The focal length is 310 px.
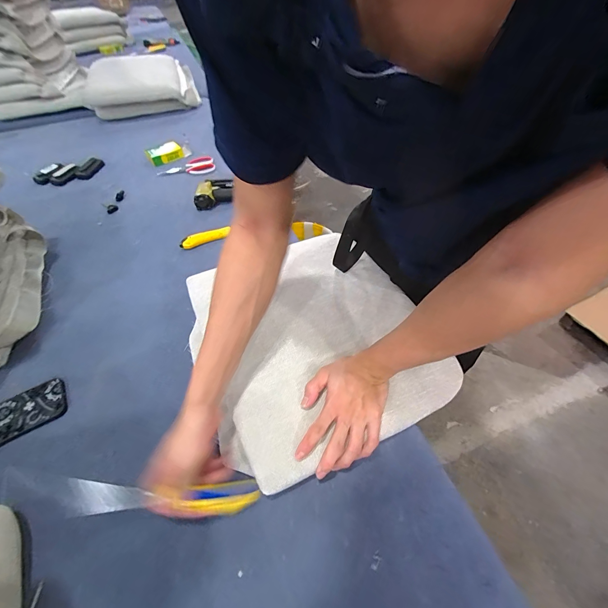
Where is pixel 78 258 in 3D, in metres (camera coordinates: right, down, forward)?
(-0.578, -0.113, 0.769)

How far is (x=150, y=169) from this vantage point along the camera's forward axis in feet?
3.49

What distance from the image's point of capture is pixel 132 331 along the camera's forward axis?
0.63m

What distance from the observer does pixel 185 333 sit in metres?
0.62

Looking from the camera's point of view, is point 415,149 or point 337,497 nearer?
point 415,149

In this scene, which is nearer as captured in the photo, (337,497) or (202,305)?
(337,497)

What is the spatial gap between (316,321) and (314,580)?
0.37 m

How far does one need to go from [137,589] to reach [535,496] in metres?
1.29

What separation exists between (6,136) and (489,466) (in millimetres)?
2350

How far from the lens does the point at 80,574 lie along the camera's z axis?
370 millimetres

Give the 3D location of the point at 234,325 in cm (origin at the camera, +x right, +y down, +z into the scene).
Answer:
(-9.5, 3.0, 40.7)

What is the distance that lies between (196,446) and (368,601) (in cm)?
27.9

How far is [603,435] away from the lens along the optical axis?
1207 millimetres

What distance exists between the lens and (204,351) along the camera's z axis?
409 millimetres

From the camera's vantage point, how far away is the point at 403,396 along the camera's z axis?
1.574 ft

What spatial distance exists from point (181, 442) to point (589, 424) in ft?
5.20

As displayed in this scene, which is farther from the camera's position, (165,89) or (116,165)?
(165,89)

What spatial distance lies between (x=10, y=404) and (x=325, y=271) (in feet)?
2.04

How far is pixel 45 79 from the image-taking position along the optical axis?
1.38 m

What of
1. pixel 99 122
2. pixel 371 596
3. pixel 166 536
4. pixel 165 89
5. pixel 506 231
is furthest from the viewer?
pixel 165 89

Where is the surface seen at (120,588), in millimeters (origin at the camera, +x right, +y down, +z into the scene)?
(-233, 362, 361)

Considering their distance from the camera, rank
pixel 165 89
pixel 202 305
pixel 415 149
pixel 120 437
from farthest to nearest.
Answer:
pixel 165 89
pixel 202 305
pixel 120 437
pixel 415 149

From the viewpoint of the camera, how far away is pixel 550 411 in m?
1.25
